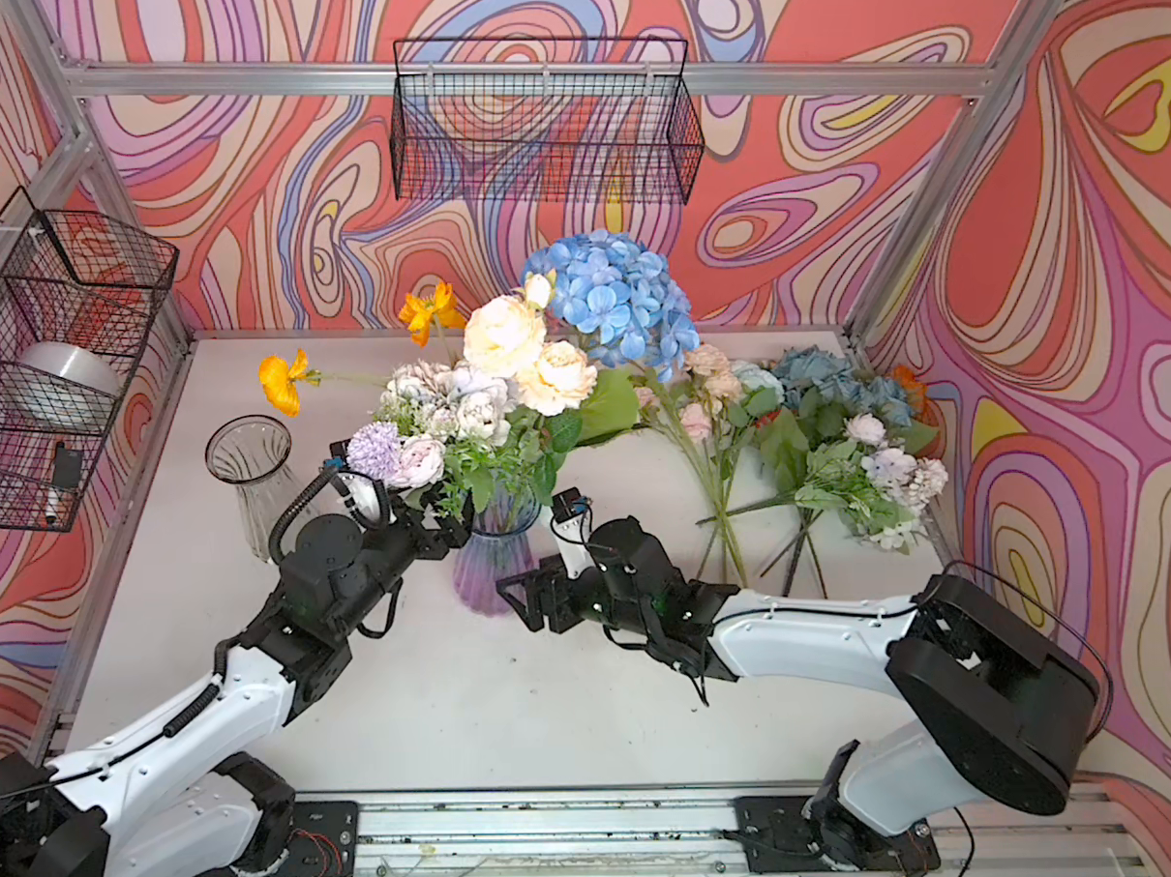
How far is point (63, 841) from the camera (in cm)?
40.6
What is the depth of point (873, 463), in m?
0.928
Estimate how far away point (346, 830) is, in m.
0.744
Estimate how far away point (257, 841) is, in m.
0.644
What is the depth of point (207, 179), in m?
1.049
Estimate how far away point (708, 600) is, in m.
0.670
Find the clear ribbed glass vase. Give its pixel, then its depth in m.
(253, 451), 0.852 m
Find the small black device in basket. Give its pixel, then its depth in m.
(70, 460), 0.746 m
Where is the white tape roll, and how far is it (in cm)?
(68, 361), 75.5 cm
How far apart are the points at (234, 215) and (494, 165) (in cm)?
40.9
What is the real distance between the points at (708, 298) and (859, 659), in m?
0.819
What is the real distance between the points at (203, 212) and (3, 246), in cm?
34.1
